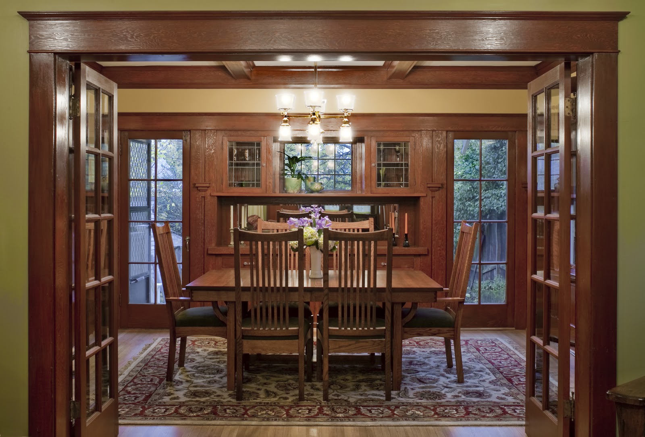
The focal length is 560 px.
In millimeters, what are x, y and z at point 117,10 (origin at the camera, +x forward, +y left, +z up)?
(2510, 921, 936)

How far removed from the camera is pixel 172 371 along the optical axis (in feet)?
12.9

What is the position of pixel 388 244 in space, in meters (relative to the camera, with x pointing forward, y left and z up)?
(3.46, -0.41, -0.16)

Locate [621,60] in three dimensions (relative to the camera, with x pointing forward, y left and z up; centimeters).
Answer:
(249, -133, 71)

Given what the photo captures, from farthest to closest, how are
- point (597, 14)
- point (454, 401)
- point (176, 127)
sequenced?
point (176, 127) > point (454, 401) > point (597, 14)

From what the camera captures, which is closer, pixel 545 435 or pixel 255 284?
pixel 545 435

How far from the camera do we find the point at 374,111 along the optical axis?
5574mm

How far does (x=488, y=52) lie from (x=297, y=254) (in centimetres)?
276

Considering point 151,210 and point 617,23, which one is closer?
point 617,23

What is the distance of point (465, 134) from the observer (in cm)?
562

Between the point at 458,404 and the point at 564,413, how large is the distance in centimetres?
100

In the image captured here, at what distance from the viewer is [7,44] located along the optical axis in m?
2.50

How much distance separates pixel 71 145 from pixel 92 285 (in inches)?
26.4

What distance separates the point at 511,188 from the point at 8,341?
183 inches

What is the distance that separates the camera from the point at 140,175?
5598 mm

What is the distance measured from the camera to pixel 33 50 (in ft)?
8.13

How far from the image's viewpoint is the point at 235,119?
18.2 feet

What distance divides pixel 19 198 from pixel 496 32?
2266 millimetres

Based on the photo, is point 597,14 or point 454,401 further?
point 454,401

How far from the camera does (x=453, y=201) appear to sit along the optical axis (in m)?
5.62

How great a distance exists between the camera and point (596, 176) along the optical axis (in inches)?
97.2

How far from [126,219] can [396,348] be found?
3.22 meters

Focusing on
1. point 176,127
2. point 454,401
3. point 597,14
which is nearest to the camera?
point 597,14
